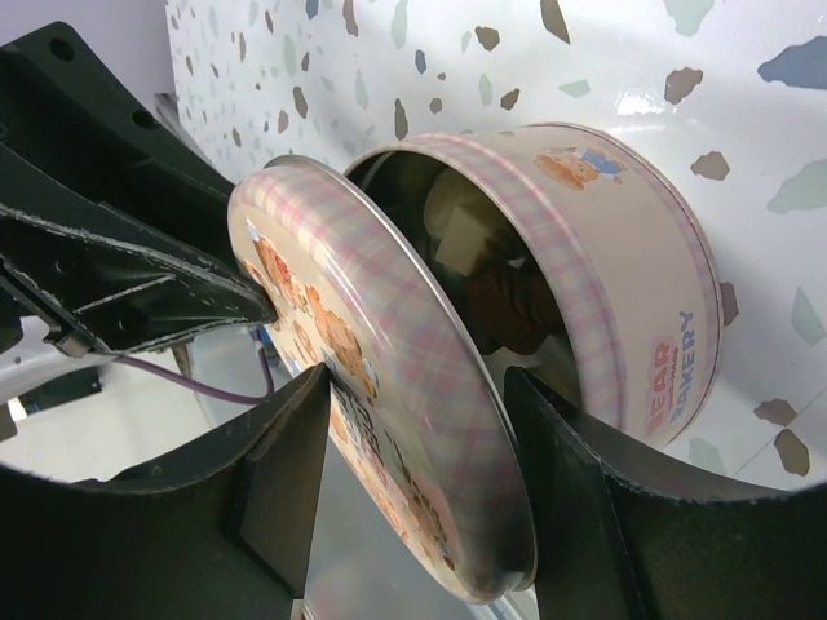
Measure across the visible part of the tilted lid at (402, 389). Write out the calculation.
Real size ≈ 11.7 cm
Opposite edges: (264, 168), (525, 585)
Apparent size = sqrt((525 - 264)^2 + (585 - 168)^2) = 492 px
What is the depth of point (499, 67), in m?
0.189
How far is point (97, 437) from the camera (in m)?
2.655
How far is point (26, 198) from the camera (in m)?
0.154
